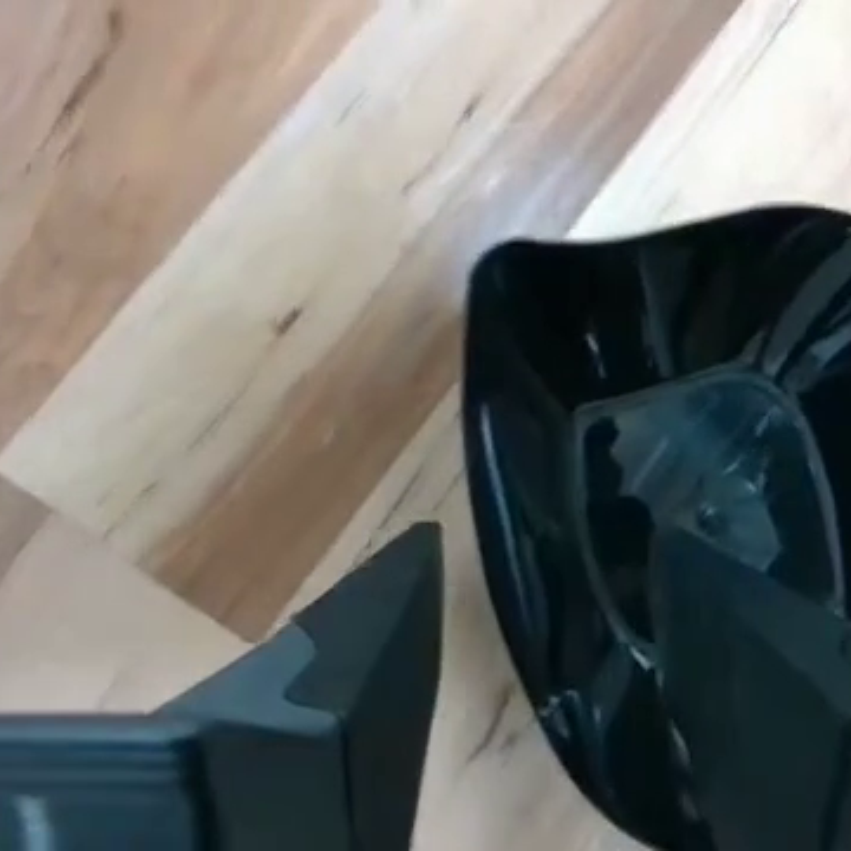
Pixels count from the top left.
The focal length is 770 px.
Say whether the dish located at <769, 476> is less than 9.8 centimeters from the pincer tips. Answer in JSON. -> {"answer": true}
